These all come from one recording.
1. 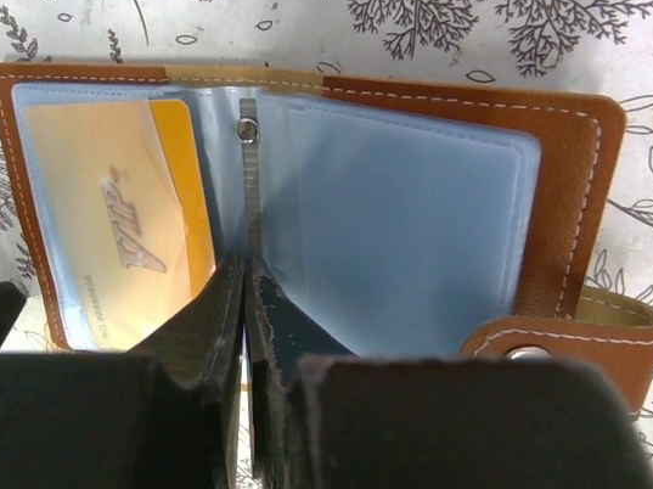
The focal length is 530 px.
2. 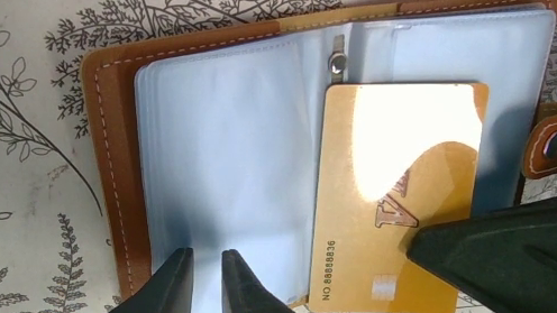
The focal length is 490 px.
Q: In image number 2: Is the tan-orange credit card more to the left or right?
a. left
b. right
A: b
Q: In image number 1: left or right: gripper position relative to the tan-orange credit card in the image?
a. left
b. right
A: b
